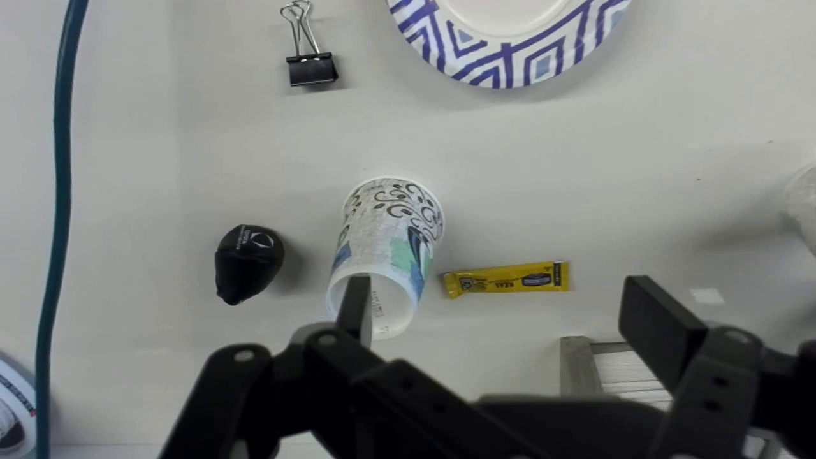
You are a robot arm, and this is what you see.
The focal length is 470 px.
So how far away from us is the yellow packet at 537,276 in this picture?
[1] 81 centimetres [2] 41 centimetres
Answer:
2
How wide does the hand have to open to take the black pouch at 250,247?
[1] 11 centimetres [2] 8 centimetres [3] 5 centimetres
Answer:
3
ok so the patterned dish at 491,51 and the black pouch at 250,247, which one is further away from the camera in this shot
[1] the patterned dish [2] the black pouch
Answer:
2
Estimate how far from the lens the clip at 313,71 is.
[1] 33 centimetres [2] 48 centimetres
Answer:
1
